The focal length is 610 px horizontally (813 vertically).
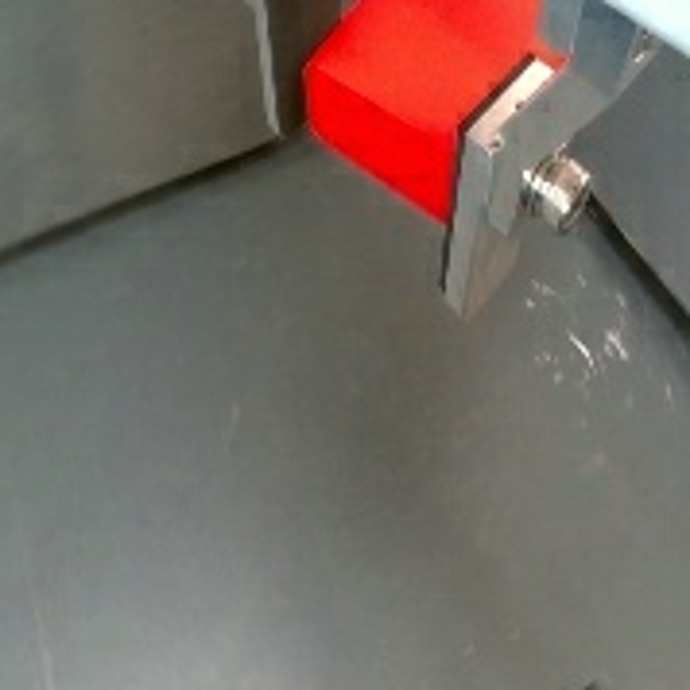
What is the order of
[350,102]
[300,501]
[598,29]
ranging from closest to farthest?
[598,29] → [350,102] → [300,501]

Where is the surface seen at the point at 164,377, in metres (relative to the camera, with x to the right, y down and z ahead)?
(-0.068, 0.009, 0.230)

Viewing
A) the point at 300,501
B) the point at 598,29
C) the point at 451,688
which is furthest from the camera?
the point at 300,501

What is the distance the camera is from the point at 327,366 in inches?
9.29

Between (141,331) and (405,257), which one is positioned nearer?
(141,331)

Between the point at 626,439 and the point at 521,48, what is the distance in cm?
13.7

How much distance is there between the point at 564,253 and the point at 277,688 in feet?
0.584

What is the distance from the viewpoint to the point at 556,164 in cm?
10.7

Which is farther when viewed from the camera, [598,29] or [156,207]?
[156,207]

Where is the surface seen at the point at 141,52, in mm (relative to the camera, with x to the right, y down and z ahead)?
(-85, -92, 249)

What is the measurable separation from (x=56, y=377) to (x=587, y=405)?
0.202 metres

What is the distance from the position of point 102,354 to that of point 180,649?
9.0 cm

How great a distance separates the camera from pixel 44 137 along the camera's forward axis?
241mm

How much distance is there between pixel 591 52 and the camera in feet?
0.316

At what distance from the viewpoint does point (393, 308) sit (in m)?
0.249

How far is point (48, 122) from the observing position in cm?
24.0

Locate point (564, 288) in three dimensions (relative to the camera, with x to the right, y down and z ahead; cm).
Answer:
(9.4, -1.8, 25.7)

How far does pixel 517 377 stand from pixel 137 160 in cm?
17.2

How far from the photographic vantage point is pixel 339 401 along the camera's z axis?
0.753 ft

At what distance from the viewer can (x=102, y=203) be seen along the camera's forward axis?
25.3 centimetres

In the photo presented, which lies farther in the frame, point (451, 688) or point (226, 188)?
point (226, 188)

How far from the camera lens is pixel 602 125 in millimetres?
267

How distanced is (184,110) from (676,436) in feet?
0.733
